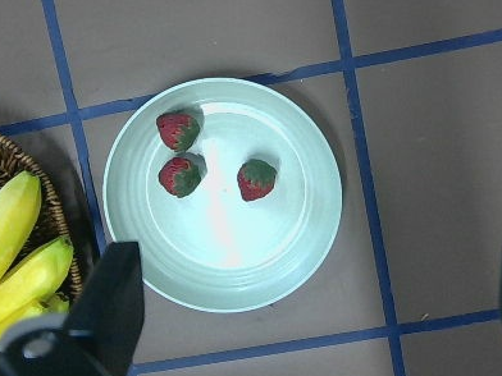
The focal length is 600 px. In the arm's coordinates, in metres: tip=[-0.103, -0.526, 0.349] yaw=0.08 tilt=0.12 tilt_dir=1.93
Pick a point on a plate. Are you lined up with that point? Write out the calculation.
Plate: at (281, 257)
Going straight down, the gripper lands at: (315, 115)
Offset right in the picture ≈ -0.030 m
Offset up in the picture ≈ -0.122 m
Picture right, in the arm's axes = (cos(yaw), sin(yaw)) = (cos(0.08), sin(0.08)) = (0.997, 0.080)
Picture up, in the arm's axes = (-sin(yaw), cos(yaw)) = (-0.080, 0.997)
Move = offset right × picture right + offset up × picture up = -0.030 × (0.997, 0.080) + (-0.122) × (-0.080, 0.997) = (-0.020, -0.124) m
Target = tip + move = (-0.103, -0.526) + (-0.020, -0.124) = (-0.123, -0.650) m
Length of the move = √((-0.020)² + (-0.124)²) = 0.126 m
Lined up (within 0.02 m)? 0.126 ≥ 0.02, so no
